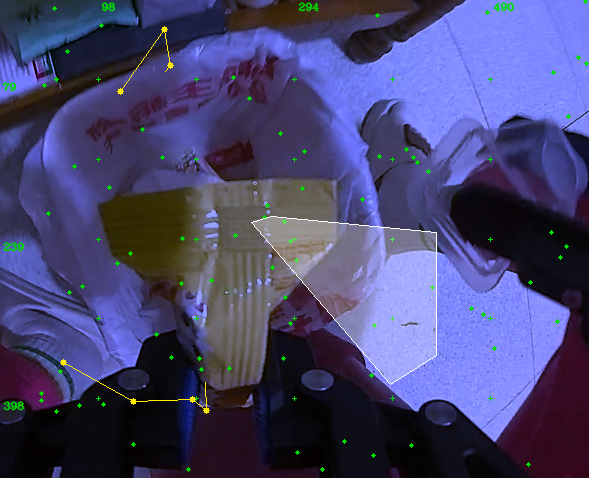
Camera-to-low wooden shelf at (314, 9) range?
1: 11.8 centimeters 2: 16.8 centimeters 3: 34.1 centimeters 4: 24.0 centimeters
3
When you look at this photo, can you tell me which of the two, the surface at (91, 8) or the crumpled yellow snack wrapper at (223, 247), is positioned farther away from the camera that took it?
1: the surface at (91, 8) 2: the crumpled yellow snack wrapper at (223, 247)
1
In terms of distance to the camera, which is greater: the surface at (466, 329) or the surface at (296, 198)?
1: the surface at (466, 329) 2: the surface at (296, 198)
1
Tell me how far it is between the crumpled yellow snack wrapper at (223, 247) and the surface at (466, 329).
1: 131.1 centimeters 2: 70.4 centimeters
2
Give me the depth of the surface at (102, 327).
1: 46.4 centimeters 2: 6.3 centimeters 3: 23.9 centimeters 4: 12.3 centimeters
3
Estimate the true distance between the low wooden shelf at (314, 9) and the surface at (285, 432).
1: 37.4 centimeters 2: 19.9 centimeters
1
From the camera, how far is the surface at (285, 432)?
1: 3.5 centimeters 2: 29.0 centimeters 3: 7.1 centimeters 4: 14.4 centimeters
3
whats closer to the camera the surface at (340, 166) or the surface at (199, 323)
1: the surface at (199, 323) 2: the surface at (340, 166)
1
